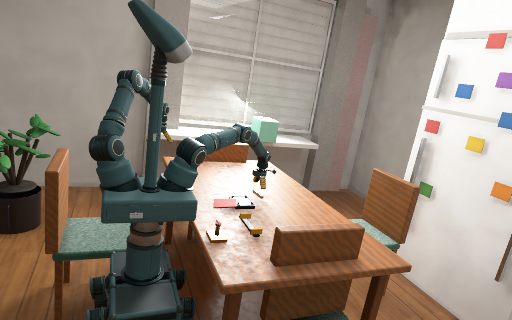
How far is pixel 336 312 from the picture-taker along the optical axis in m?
1.642

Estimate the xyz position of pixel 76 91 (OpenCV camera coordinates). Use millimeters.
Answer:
(-1829, -698, 3454)

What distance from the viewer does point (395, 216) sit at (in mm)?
2534

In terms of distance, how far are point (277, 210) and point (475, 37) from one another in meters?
1.902

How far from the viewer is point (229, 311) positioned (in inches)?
53.41

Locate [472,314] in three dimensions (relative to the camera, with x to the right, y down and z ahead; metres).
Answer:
(1.511, 1.078, 2.367)

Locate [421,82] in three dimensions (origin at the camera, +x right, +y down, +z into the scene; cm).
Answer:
(196.8, -92.2, 403.2)

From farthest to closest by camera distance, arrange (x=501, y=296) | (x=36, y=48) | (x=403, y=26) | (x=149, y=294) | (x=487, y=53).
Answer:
1. (x=403, y=26)
2. (x=36, y=48)
3. (x=487, y=53)
4. (x=501, y=296)
5. (x=149, y=294)

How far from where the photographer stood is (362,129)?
493.9cm

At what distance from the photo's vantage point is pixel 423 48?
402.6 cm

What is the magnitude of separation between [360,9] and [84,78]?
128.77 inches

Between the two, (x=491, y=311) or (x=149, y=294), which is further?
(x=491, y=311)

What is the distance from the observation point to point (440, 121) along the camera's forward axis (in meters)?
2.659

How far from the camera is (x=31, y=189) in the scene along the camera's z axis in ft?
8.899

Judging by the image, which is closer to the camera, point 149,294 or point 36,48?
point 149,294

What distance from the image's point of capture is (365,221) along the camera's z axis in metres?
2.826

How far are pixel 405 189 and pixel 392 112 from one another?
7.378 feet

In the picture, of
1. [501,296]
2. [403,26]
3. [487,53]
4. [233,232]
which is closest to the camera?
[233,232]

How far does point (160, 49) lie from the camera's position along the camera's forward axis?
1.327 meters

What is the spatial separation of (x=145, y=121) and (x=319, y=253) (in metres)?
2.787

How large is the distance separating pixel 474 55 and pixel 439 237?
1.371m

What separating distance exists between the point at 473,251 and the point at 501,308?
37.4cm
